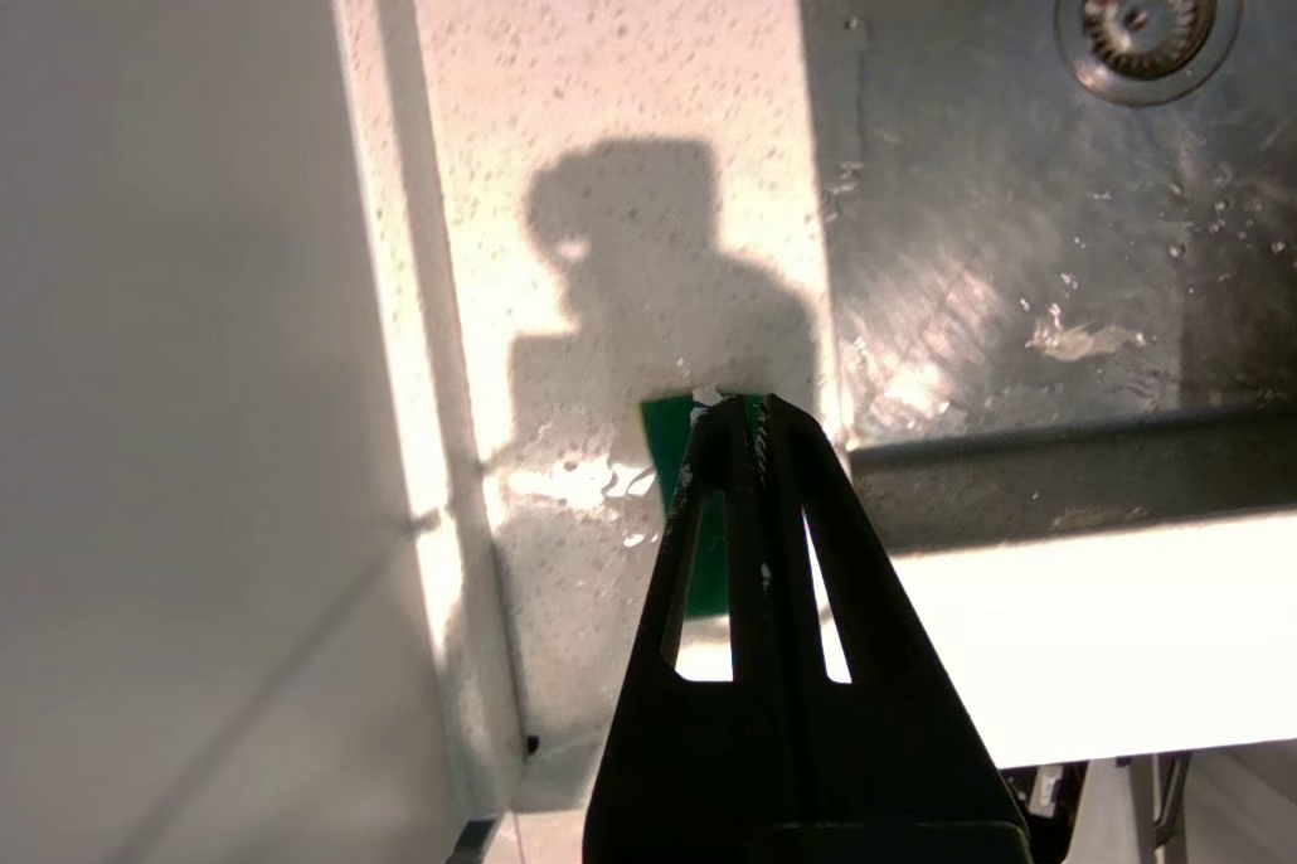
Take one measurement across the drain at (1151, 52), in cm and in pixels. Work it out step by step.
Actual span ~ 10.9 cm
Edges: (1063, 52), (1227, 52)
Apparent span = 1227 - 1063 = 164 px
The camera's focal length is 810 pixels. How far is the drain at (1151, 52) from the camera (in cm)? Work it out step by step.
Depth = focal length * actual span / apparent span = 810 * 10.9 / 164 = 53.8 cm
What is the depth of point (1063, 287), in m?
0.549
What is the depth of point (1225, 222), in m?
0.547
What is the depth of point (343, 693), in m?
0.240
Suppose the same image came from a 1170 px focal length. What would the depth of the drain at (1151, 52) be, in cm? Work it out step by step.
Depth = focal length * actual span / apparent span = 1170 * 10.9 / 164 = 77.8 cm
